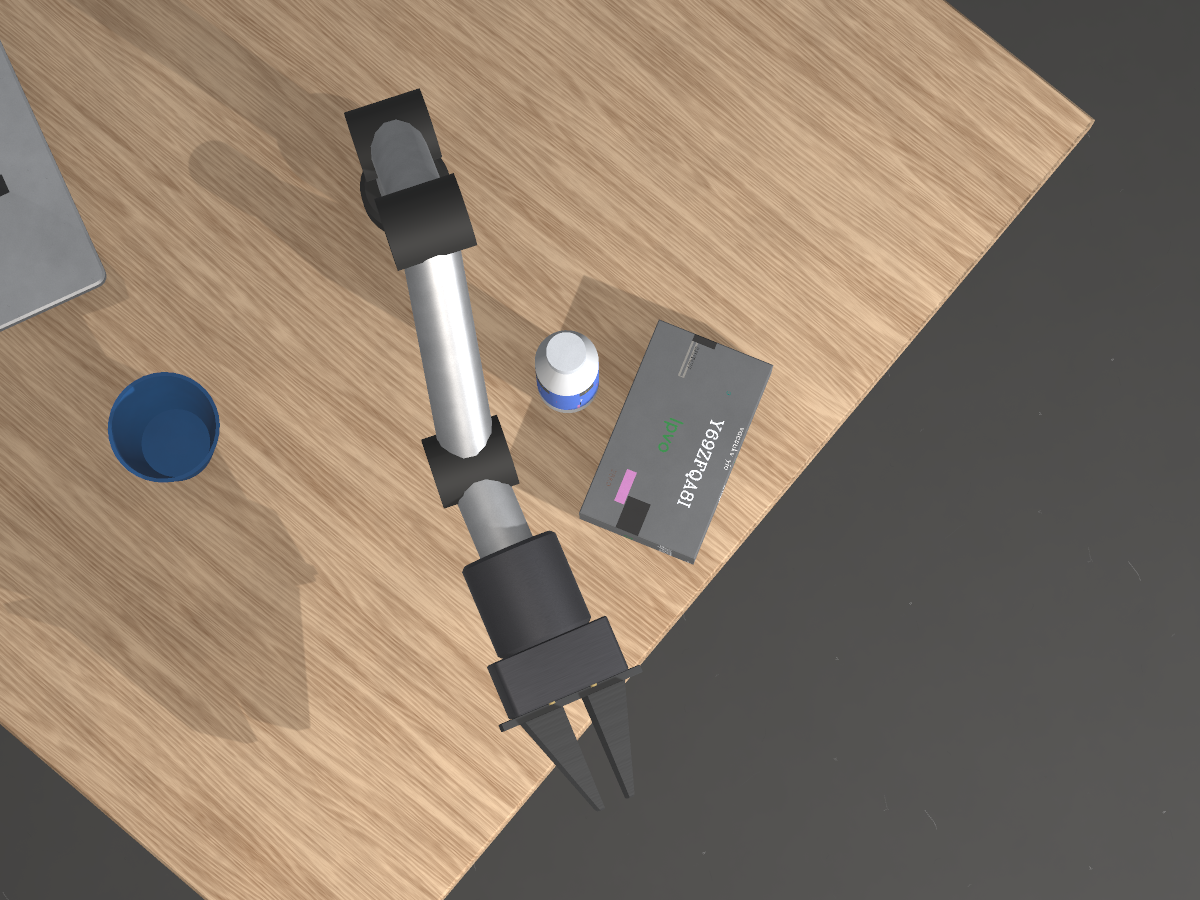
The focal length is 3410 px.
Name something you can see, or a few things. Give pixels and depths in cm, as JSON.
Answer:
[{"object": "cup", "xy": [164, 427], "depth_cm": 268.3}, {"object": "bottle", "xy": [567, 371], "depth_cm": 256.4}]

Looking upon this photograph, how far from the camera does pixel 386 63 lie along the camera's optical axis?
2.735 m

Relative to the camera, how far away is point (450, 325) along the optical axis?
2435 mm

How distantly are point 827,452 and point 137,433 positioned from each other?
914mm

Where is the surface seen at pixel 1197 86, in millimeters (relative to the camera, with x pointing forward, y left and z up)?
(3429, -601, 365)

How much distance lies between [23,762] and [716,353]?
100.4cm

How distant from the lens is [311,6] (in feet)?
8.998

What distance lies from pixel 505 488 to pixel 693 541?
195mm

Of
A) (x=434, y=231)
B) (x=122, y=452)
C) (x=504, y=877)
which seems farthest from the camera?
(x=504, y=877)

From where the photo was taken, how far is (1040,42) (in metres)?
3.437

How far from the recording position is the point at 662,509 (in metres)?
2.639

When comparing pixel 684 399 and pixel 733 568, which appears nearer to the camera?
pixel 684 399

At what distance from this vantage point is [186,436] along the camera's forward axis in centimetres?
268.2

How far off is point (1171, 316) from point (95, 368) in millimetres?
1193

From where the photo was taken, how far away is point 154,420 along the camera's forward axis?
268.4 cm

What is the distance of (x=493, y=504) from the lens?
2.500 metres

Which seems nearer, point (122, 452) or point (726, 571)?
point (122, 452)

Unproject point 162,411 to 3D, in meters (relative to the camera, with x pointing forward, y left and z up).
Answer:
(2.684, 0.344, 0.030)
